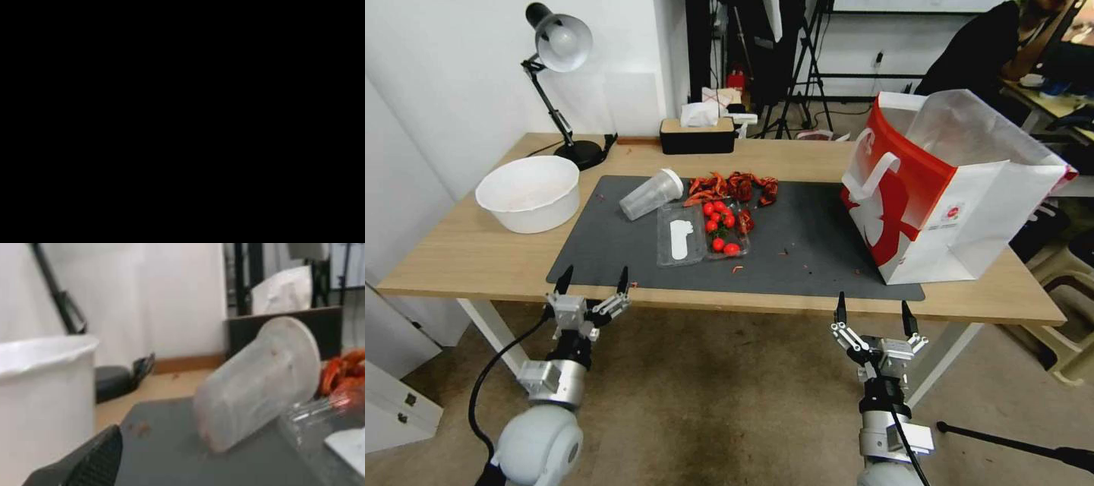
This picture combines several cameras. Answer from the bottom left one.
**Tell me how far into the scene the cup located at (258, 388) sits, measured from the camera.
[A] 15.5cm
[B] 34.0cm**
B

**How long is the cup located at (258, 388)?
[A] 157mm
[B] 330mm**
A

